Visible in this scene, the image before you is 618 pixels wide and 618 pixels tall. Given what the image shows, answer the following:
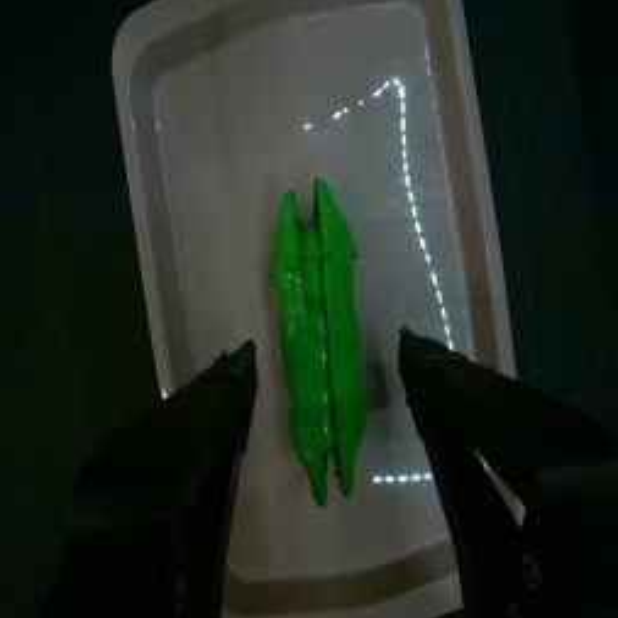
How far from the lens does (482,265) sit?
0.168m

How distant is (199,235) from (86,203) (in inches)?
2.36

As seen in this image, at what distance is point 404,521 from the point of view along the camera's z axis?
17.4 cm

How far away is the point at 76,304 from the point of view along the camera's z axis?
18.7 cm

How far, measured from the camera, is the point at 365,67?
169 mm

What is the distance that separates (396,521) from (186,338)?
0.380 feet

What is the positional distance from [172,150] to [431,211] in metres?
0.119

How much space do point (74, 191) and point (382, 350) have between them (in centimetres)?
15.9

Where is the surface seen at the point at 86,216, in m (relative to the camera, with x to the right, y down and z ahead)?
(-0.109, -0.034, 0.186)

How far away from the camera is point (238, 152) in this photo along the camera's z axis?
0.173m

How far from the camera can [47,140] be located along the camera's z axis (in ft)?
0.610

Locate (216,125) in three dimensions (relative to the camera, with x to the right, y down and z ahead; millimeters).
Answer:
(-42, -62, 173)

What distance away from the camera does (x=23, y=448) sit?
0.192m

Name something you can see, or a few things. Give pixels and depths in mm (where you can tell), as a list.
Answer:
- pea (316, 343)
- plate (191, 145): 175 mm

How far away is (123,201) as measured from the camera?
182 mm
